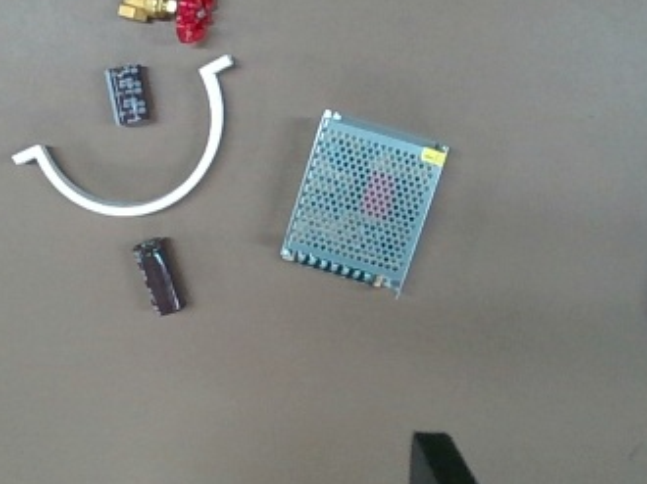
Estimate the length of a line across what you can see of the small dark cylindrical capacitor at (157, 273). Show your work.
Actual span ~ 6.7 cm
Endpoints: (147, 239), (169, 314)
Span in pixels = sqrt((169 - 147)**2 + (314 - 239)**2) = 78 px
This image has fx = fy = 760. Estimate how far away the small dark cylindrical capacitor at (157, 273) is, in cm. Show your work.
Depth = focal length * actual span / span in pixels = 760 * 6.7 / 78 = 65.3 cm
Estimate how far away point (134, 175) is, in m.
0.651
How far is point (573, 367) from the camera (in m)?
0.654
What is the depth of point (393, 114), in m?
0.631
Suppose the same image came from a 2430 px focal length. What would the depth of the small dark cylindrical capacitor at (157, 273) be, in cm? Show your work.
Depth = focal length * actual span / span in pixels = 2430 * 6.7 / 78 = 208.7 cm
